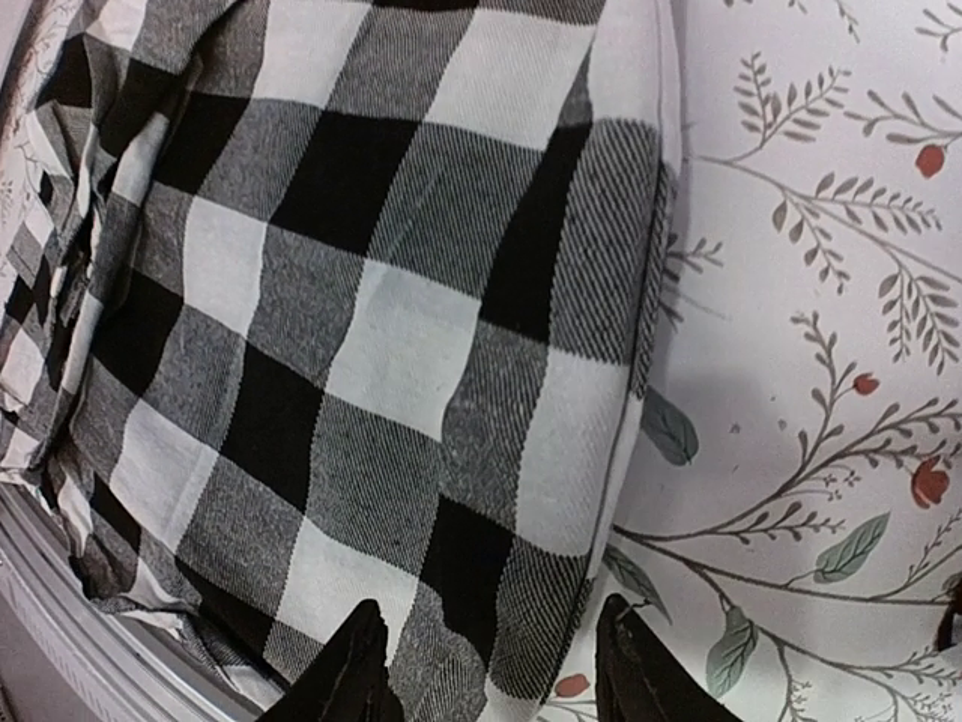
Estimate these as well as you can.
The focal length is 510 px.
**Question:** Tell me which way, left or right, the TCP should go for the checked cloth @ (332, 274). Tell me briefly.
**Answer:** I'd say left.

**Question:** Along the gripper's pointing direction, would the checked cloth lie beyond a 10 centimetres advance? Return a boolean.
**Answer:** false

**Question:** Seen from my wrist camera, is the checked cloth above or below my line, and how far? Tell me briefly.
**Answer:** About 5.1 centimetres up.

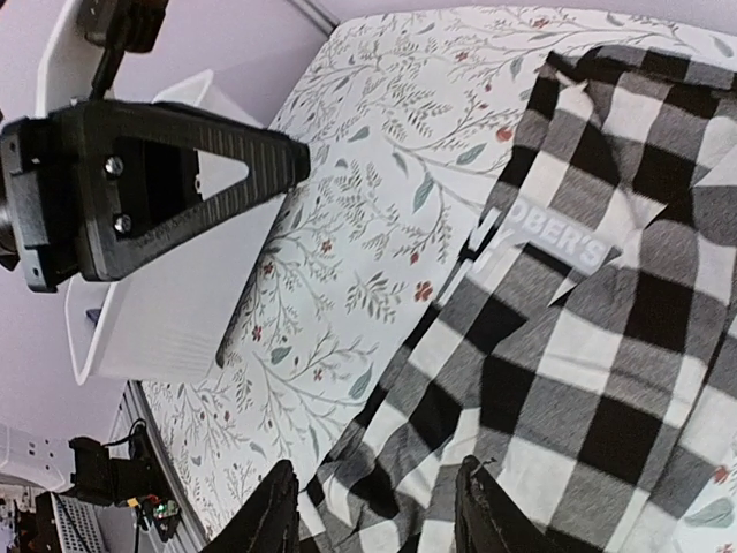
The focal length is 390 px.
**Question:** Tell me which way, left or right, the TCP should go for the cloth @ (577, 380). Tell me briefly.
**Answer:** I'd say right.

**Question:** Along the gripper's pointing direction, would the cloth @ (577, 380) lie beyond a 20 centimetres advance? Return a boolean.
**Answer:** false

